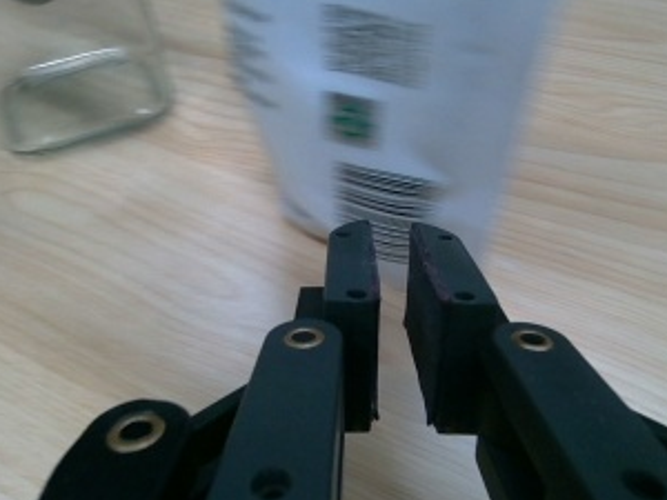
Question: How far is pixel (652, 414) from where the picture was taken? Roughly is fine.
Answer: 13 cm.

Question: Range to pixel (485, 358)? Roughly is fine.
Answer: 7 cm.

Question: Out of pixel (174, 23) and pixel (241, 261), which one is the farther away?
Answer: Pixel (174, 23).

Question: How far is pixel (532, 132) from where the picture was taken? Roughly is fine.
Answer: 20 cm.

Question: Depth reading at pixel (292, 294)? Roughly is fine.
Answer: 15 cm.

Question: distance camera pixel (210, 207)
Roughly is fine.
Answer: 18 cm.

